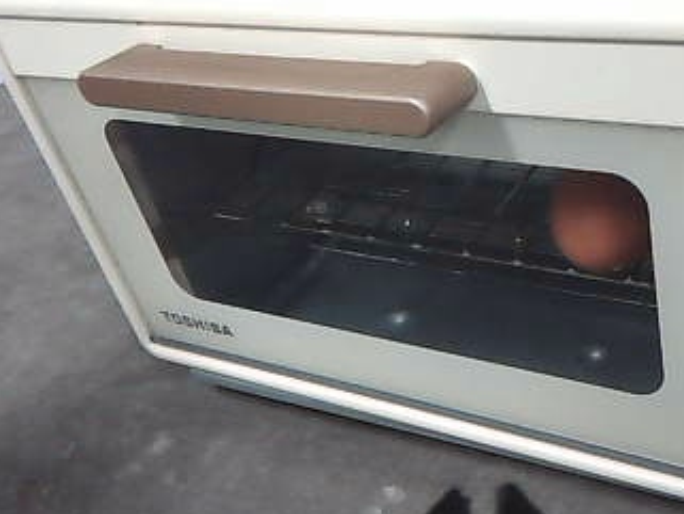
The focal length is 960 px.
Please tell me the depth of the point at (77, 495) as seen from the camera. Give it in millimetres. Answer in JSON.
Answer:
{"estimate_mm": 448}
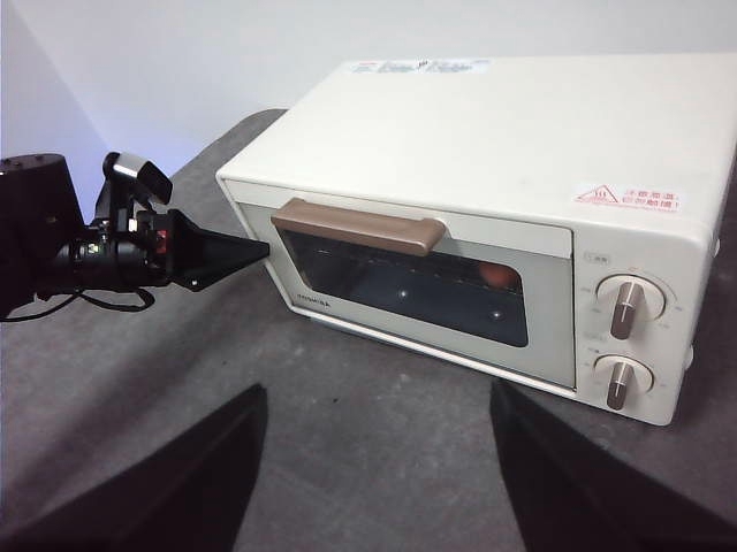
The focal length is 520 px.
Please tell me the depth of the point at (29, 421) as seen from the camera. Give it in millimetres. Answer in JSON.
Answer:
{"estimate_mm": 563}
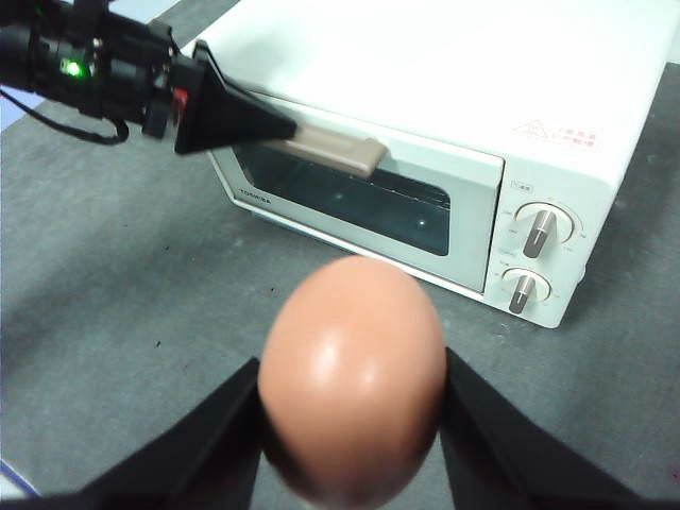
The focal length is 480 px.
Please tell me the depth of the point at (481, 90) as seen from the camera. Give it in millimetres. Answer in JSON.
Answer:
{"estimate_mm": 327}
